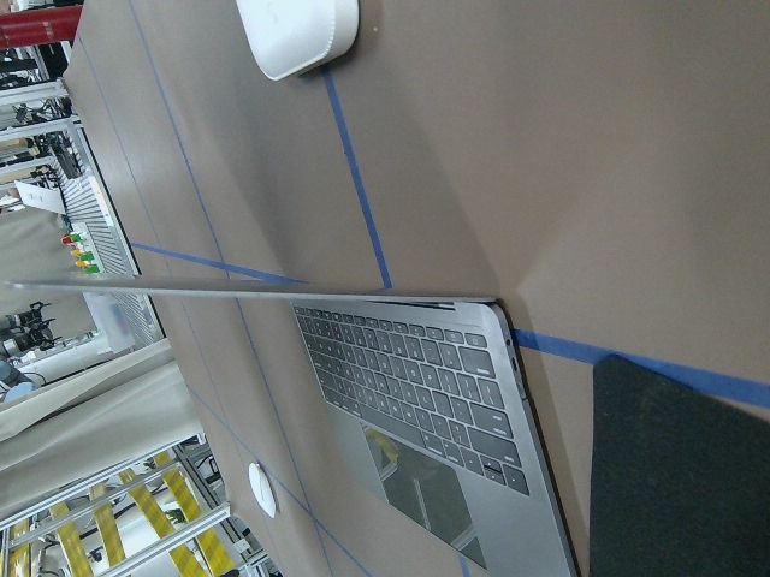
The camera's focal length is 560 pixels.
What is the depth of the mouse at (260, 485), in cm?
108.1
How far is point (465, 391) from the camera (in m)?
0.336
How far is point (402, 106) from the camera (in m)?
0.301
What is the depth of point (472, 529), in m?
0.396
